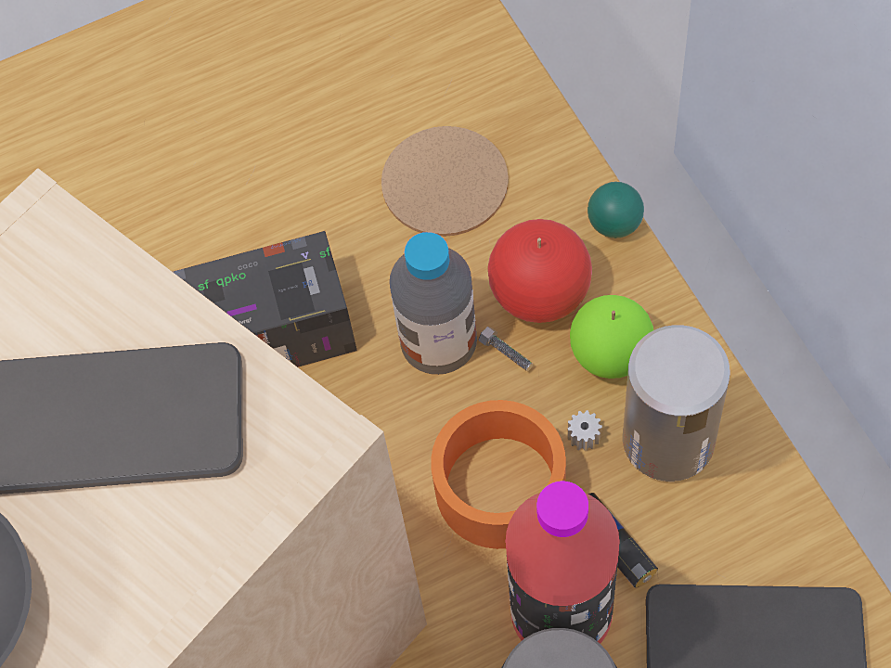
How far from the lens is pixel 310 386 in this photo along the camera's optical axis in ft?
2.875

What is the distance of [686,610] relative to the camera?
3.735ft

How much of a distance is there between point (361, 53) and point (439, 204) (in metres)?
0.164

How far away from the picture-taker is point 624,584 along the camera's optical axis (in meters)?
1.158

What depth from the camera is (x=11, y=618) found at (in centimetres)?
81.4

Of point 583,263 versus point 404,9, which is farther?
point 404,9

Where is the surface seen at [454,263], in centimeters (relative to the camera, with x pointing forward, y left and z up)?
(115.5, -0.6, 4.9)

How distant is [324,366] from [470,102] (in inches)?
10.14

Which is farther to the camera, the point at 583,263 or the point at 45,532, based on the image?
the point at 583,263

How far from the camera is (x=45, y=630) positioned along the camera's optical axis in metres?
0.824

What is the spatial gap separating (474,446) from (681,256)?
88.1cm

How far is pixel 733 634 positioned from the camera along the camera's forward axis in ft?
3.704

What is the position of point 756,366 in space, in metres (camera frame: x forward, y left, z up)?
(1.960, -0.364, -0.039)

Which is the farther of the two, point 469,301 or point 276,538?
point 469,301

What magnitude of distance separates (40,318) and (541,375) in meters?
0.441

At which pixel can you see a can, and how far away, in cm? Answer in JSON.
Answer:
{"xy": [674, 402], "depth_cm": 108.5}

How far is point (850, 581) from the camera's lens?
3.771 feet

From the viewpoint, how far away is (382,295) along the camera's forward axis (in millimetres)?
1273
